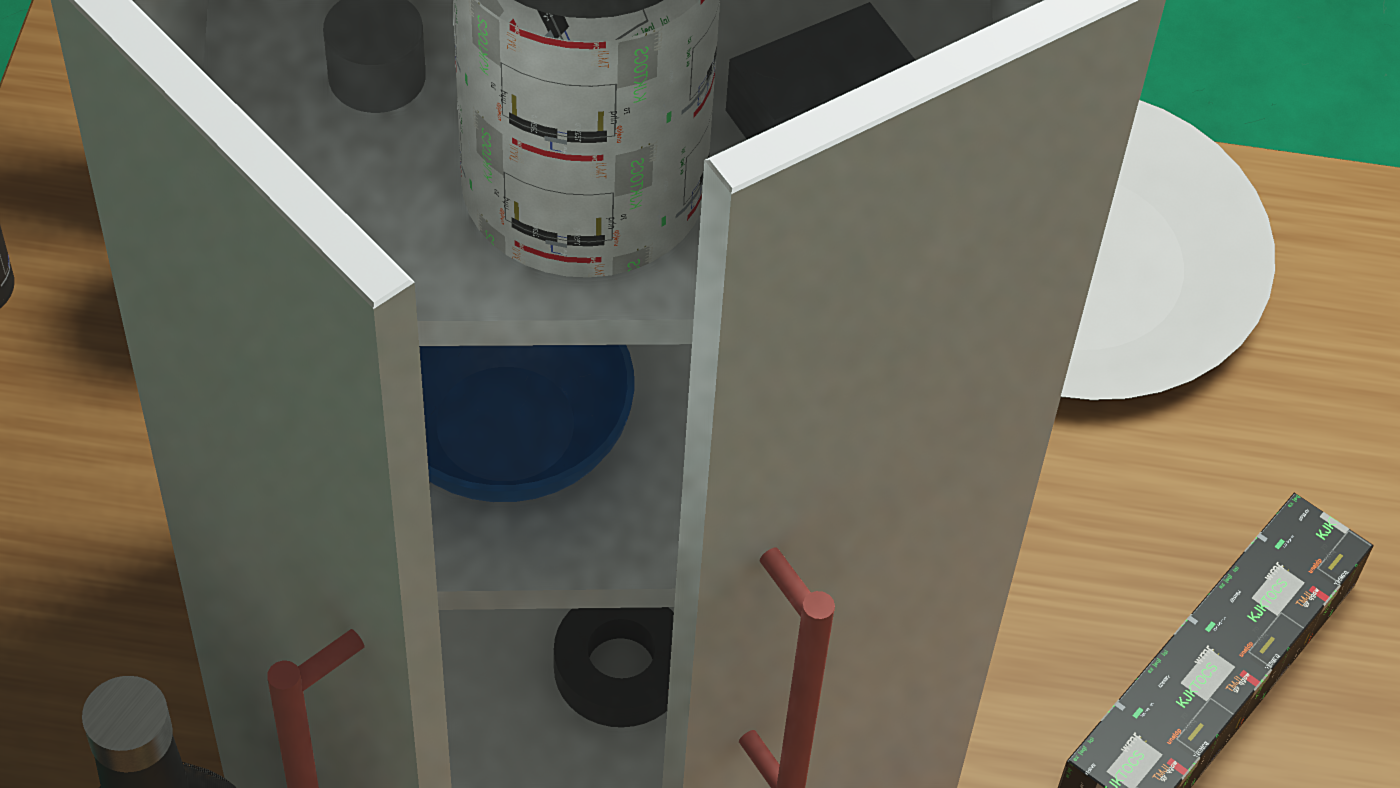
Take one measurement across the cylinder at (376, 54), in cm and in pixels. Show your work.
True span: about 3.6 cm
Edge pixels: (326, 58), (423, 52)
Span in pixels = sqrt((423 - 326)^2 + (58 - 52)^2) = 97 px
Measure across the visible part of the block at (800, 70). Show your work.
True span: about 6.7 cm
Edge pixels: (726, 105), (890, 28)
Span in pixels = sqrt((890 - 726)^2 + (105 - 28)^2) = 181 px
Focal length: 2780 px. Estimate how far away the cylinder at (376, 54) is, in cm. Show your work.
Depth = focal length * true span / span in pixels = 2780 * 3.6 / 97 = 103.2 cm
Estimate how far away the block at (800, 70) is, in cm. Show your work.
Depth = focal length * true span / span in pixels = 2780 * 6.7 / 181 = 102.9 cm
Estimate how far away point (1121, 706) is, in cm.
130.5
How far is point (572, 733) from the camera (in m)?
1.314
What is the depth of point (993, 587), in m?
1.114
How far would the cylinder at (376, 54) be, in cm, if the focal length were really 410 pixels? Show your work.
Depth = focal length * true span / span in pixels = 410 * 3.6 / 97 = 15.2 cm
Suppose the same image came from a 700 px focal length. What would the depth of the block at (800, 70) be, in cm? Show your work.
Depth = focal length * true span / span in pixels = 700 * 6.7 / 181 = 25.9 cm
